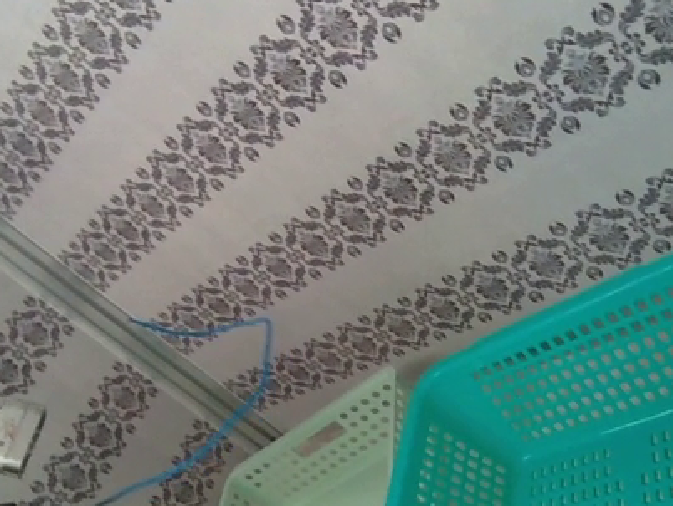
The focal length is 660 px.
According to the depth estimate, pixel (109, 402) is 81.9 centimetres from the camera.
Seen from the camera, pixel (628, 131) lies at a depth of 48.1 centimetres.
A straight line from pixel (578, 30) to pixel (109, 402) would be 67.0 centimetres long.
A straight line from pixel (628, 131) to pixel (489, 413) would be 23.5 centimetres long.
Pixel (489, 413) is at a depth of 52.0 centimetres.
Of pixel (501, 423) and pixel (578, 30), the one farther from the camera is pixel (501, 423).
